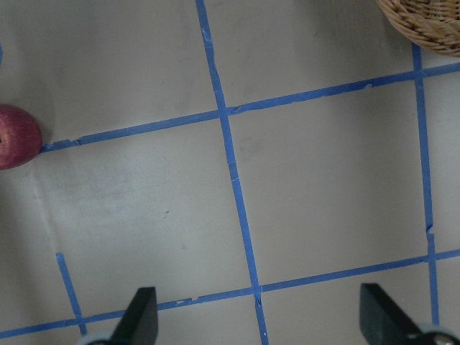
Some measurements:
[request] what's the in-plane offset to the red apple from the tool tip's line
Reply in plain English.
[reply] Shift it 24.0cm left and 8.0cm up.
[request] Looking down the gripper's axis, how far ahead of the tips is the red apple? Reply in plain English.
[reply] 20.7cm more.
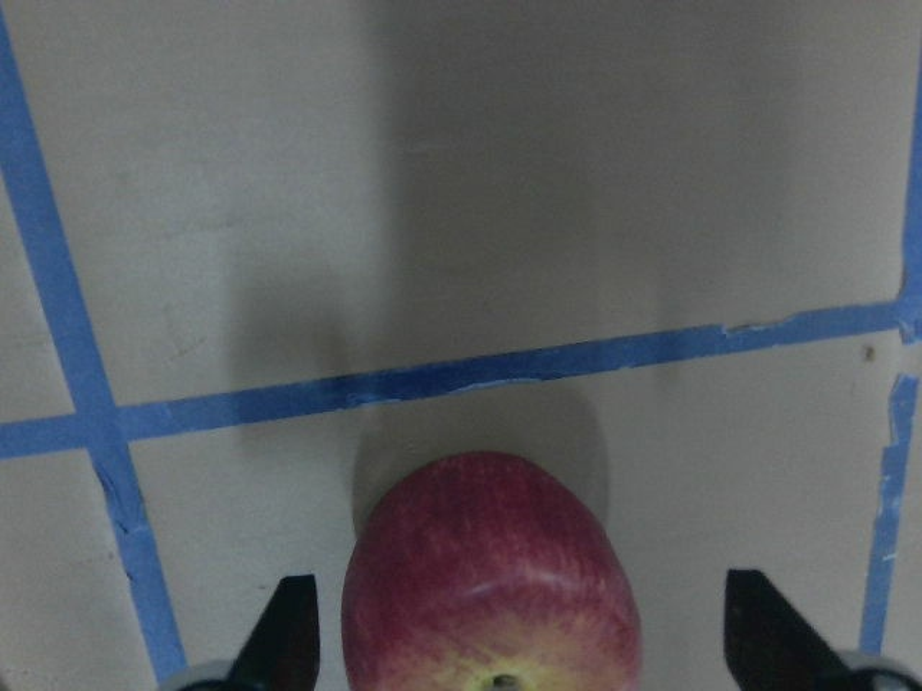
[request] what's the in-plane offset to the red apple from the tool tip's line
Reply in plain English.
[reply] Shift it 0.7cm left and 0.9cm up.
